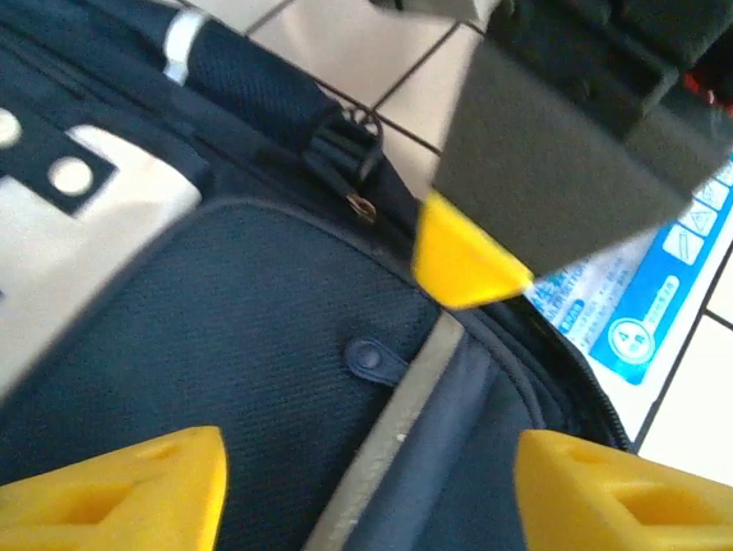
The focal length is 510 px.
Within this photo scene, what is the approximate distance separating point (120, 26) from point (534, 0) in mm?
193

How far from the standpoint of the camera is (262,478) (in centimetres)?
14.6

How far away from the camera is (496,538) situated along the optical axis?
0.15 metres

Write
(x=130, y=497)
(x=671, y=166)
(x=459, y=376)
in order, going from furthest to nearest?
(x=459, y=376), (x=671, y=166), (x=130, y=497)

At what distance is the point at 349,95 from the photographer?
292 millimetres

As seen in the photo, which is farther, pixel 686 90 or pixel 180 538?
pixel 686 90

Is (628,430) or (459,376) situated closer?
(459,376)

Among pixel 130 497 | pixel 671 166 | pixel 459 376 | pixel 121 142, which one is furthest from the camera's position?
pixel 121 142

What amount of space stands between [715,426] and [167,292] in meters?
0.23

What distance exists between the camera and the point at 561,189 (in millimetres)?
112

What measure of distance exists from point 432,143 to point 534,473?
22.1cm

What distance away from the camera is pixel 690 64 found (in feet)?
0.33

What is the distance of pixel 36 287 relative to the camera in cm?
16.8

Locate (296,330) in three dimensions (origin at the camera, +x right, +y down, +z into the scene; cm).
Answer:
(-2.3, 1.8, 16.5)

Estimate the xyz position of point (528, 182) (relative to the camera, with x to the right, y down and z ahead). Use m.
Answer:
(0.036, -0.021, 0.114)

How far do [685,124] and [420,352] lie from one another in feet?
0.32

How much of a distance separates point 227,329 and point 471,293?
0.08m

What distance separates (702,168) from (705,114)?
13 millimetres

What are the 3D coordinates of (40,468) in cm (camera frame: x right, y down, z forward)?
(-9.4, 5.5, 14.3)

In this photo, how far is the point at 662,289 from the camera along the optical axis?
0.805 ft

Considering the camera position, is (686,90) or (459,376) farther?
(459,376)

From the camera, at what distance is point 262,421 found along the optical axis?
15.3 cm

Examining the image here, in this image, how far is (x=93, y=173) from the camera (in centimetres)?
18.5
